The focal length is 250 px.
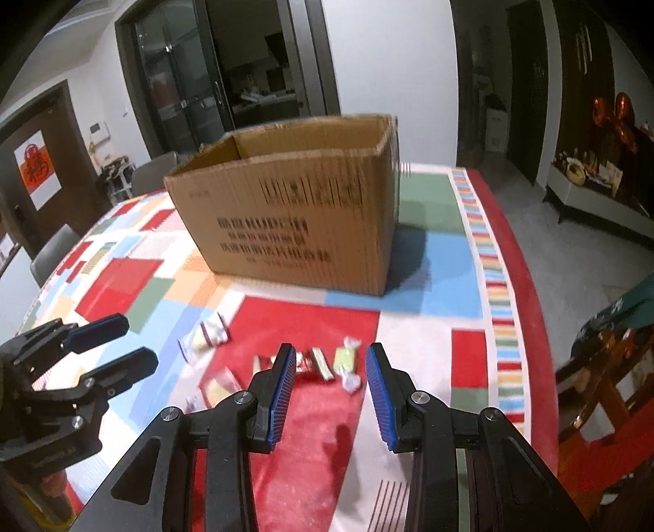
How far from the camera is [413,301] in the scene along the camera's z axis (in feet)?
0.809

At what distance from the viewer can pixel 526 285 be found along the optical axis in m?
0.227

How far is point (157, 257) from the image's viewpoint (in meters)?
0.394

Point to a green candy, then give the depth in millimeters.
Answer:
[346,362], 204 millimeters

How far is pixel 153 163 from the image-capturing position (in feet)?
2.418

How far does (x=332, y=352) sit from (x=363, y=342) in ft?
0.096

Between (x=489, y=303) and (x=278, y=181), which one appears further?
(x=489, y=303)

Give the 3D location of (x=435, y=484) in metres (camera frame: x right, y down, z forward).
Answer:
(0.026, 0.050, 0.043)

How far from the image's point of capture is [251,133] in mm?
297

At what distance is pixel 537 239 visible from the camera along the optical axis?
1294mm

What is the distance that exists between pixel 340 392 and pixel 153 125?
7.430ft

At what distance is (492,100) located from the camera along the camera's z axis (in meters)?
2.050

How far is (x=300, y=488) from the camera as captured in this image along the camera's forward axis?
0.466 feet

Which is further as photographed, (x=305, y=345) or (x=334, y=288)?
(x=334, y=288)

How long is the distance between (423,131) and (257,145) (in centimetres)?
107.8

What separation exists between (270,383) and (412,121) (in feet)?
4.311

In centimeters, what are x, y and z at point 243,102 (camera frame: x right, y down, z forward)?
(-119.3, -245.7, 267.5)

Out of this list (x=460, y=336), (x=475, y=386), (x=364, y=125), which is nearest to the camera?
(x=475, y=386)

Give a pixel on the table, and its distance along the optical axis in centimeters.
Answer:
(446, 253), 28.7 centimeters
